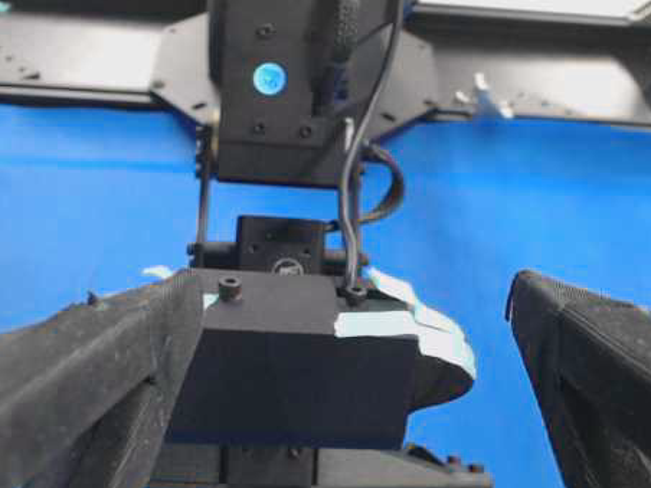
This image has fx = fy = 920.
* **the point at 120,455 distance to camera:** 5 inches
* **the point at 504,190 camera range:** 23 inches
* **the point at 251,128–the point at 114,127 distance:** 13 inches
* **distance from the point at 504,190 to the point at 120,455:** 19 inches
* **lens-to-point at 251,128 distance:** 12 inches
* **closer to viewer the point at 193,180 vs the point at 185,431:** the point at 185,431
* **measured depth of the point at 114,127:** 24 inches
